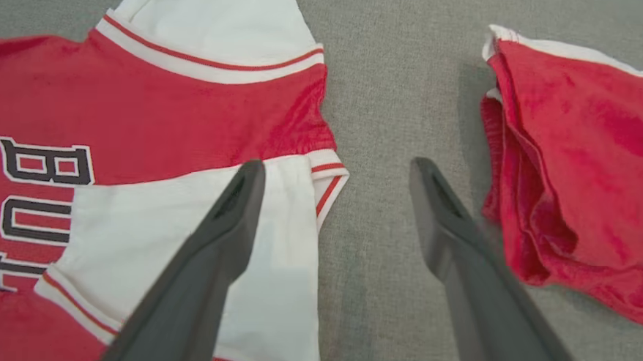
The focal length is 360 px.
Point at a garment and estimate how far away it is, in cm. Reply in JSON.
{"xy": [606, 205], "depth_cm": 17.7}
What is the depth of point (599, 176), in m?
0.187
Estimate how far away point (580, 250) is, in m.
0.157
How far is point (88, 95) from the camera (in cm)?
23.1
